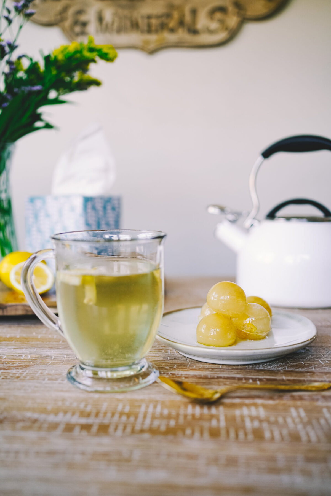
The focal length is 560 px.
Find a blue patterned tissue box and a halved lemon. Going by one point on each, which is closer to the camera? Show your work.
Blue patterned tissue box: at (67, 217), depth ≈ 87.1 cm
Halved lemon: at (37, 277), depth ≈ 68.9 cm
Comparison: 68.9 < 87.1
Closer: halved lemon
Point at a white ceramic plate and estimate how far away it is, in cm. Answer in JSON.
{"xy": [242, 352], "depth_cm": 46.7}
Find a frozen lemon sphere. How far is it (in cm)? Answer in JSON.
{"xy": [216, 331], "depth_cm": 49.1}
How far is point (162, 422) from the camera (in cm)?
40.7
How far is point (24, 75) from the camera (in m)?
0.751
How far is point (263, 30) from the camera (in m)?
1.218
